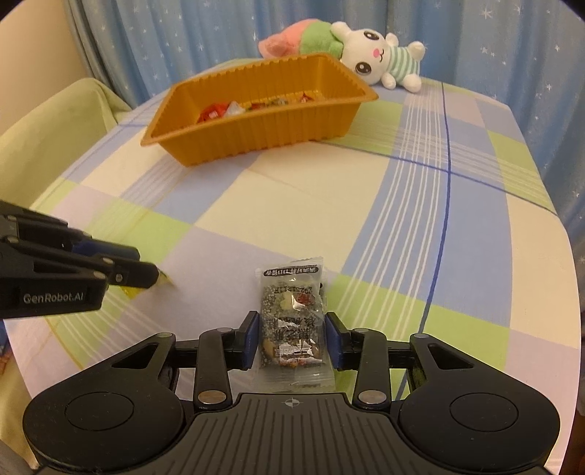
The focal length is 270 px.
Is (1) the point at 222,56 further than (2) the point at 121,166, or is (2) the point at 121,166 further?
(1) the point at 222,56

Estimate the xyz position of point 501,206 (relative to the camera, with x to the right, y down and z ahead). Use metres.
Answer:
(0.228, -0.050, 0.231)

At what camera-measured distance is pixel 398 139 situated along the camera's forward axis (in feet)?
1.028

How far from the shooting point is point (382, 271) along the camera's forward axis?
8.05 inches

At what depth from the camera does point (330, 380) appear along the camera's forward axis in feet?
0.404

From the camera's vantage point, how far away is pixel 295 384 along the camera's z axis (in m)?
0.123

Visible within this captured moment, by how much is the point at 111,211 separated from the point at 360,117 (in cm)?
36.5

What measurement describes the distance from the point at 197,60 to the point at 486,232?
3.496 ft

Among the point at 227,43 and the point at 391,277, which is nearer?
the point at 391,277

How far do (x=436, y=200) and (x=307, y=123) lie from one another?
6.51 inches

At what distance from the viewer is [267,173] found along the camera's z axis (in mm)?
293

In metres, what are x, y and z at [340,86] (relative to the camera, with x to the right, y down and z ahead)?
(0.068, -0.231, 0.326)

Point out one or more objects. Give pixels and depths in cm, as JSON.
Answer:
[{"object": "desk", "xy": [365, 227], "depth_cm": 23.3}, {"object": "blue curtain", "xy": [182, 33], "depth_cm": 69.3}, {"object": "white rabbit", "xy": [380, 54], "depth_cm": 38.6}]

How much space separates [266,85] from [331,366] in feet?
1.424

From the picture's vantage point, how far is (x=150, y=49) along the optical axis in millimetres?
827

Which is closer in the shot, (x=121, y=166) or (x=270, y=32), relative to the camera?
(x=121, y=166)

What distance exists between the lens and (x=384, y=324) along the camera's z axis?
17.8cm

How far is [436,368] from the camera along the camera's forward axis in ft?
0.215
